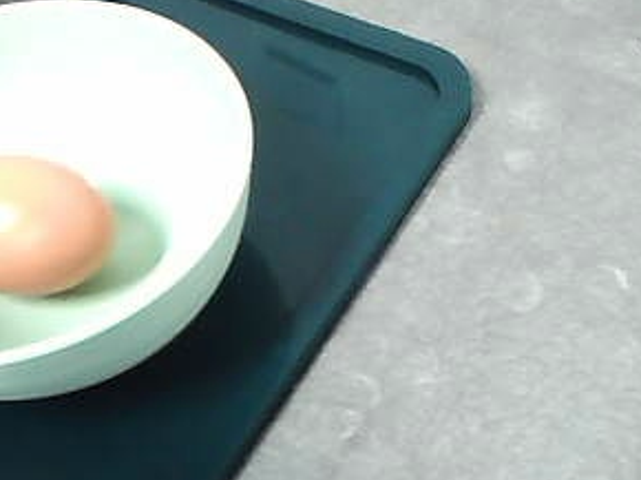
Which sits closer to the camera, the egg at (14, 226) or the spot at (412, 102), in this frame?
The egg at (14, 226).

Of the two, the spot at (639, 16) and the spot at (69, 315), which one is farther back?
The spot at (639, 16).

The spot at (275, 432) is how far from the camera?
Approximately 0.29 meters.

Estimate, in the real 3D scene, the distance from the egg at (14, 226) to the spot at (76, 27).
Approximately 0.07 meters.

